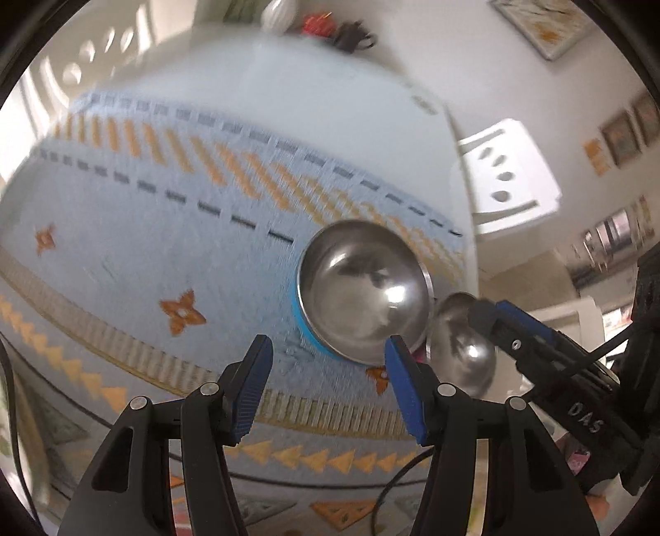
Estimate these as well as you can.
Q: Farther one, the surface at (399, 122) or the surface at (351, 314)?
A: surface at (399, 122)
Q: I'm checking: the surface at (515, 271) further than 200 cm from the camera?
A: no
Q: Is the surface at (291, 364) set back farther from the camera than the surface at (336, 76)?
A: no
